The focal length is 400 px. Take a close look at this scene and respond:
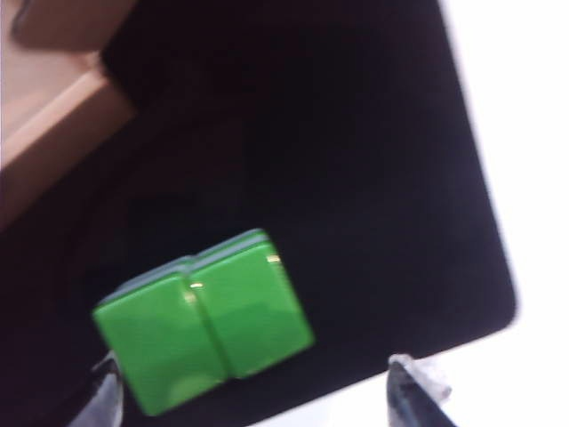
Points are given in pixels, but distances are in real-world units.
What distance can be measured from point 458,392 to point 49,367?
0.671 feet

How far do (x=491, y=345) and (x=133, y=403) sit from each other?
188 mm

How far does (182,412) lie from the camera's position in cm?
19.0

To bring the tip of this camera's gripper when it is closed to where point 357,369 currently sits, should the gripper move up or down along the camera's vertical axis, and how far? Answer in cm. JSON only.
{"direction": "down", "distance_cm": 4.2}

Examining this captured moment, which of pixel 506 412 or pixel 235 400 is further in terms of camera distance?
pixel 506 412

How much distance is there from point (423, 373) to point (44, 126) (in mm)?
205

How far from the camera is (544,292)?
9.13 inches

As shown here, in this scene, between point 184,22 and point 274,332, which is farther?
point 184,22

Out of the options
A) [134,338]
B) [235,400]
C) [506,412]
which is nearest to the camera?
[134,338]

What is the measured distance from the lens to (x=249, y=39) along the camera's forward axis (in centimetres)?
18.8

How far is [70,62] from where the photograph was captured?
6.73 inches

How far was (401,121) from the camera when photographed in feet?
0.680

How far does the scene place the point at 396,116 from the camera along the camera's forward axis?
206 millimetres

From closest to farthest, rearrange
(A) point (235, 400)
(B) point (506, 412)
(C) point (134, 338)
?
(C) point (134, 338), (A) point (235, 400), (B) point (506, 412)

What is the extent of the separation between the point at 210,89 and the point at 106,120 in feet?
0.169

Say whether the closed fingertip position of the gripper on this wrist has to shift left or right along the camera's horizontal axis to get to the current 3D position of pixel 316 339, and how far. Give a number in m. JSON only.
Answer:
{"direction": "right", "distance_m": 0.022}

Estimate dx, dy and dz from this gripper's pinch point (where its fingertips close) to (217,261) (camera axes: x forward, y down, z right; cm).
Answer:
(5.4, -2.0, -1.8)

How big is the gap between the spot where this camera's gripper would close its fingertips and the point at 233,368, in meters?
0.057

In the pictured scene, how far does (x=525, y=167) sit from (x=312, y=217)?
4.99 inches

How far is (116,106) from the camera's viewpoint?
0.150 meters

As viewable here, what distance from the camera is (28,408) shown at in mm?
176

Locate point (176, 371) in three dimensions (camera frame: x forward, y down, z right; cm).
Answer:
(14.3, 5.5, -4.1)

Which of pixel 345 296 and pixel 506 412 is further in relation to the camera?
pixel 506 412

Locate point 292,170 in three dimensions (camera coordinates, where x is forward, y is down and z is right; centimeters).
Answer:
(19.6, -2.2, 0.0)

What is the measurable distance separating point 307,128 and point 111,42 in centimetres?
9.4

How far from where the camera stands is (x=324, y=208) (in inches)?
7.87

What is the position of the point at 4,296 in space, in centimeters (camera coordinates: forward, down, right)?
(17.2, 3.5, -12.2)
